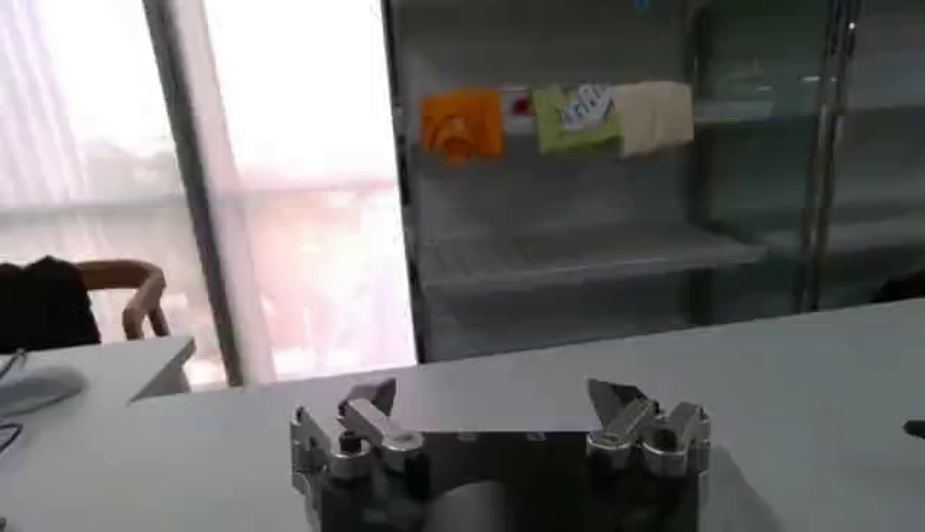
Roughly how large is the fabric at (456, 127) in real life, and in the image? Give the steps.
Real size ≈ 17.7 cm
Opposite edges: (422, 127), (502, 127)
Size in pixels = 502 - 422 = 80 px
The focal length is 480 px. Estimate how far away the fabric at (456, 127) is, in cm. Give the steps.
Distance from the camera = focal length · real size / size in pixels = 480 · 17.7 / 80 = 106.2 cm
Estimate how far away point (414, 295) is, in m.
1.041
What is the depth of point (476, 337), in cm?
158.2
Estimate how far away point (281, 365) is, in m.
1.801
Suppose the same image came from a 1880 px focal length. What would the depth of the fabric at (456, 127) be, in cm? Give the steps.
Distance from the camera = focal length · real size / size in pixels = 1880 · 17.7 / 80 = 415.9 cm
